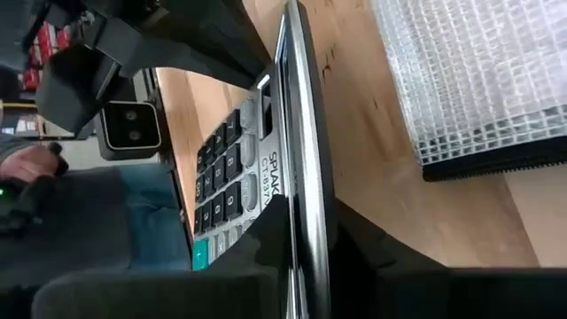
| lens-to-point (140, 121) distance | 253 millimetres |
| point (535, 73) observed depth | 93 millimetres |
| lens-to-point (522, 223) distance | 99 millimetres |
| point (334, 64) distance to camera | 142 millimetres |
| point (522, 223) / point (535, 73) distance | 51 millimetres |
